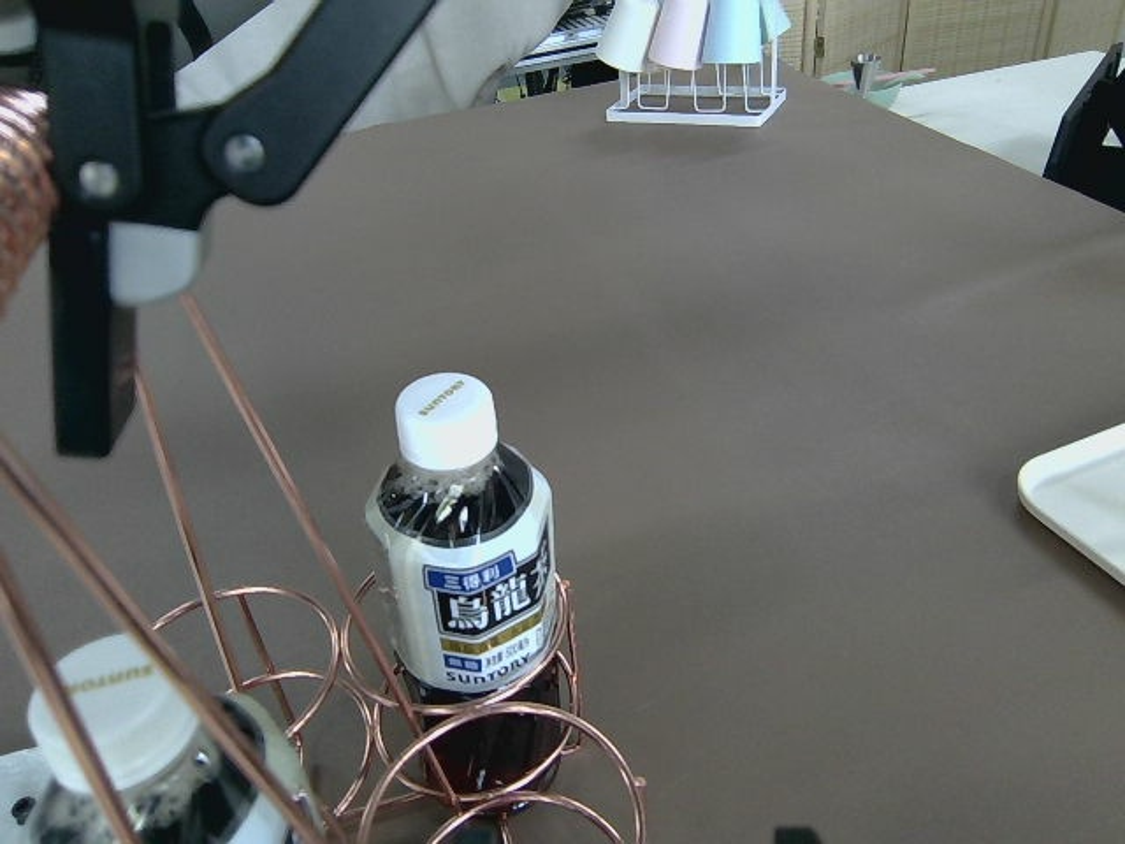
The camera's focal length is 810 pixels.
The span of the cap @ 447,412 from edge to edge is 0.03 m.
